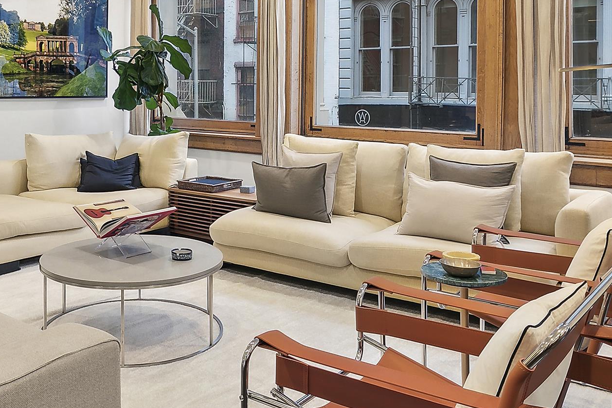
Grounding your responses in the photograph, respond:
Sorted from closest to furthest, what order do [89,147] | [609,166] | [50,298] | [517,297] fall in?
[517,297] → [50,298] → [609,166] → [89,147]

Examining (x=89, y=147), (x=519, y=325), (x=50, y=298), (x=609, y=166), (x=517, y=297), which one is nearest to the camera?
(x=519, y=325)

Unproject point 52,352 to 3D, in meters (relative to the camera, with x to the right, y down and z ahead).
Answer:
(-0.68, 0.39, 1.78)

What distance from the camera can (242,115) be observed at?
6.18 metres

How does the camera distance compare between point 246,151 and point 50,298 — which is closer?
point 50,298

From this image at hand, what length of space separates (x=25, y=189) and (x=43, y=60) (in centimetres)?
124

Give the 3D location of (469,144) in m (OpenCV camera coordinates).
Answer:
(1.11, -0.45, 4.99)

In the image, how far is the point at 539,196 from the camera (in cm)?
394

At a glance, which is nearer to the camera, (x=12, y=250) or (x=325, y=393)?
(x=325, y=393)

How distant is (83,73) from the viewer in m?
5.89

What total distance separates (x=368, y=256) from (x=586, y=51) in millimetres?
2093

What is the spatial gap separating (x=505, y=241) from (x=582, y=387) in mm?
919

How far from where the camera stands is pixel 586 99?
15.3ft

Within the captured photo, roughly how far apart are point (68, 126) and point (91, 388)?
14.8 feet

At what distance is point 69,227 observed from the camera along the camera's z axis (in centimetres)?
446

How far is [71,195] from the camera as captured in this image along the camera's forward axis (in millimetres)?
4829

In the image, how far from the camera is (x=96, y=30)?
597cm

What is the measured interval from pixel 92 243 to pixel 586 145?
317cm

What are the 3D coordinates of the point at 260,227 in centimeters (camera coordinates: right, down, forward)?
(-31, 13, 419)

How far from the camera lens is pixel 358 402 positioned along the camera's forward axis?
5.35 feet

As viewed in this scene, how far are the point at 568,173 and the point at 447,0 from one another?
1703mm

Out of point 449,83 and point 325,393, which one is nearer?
point 325,393

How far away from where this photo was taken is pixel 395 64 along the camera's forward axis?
533 centimetres
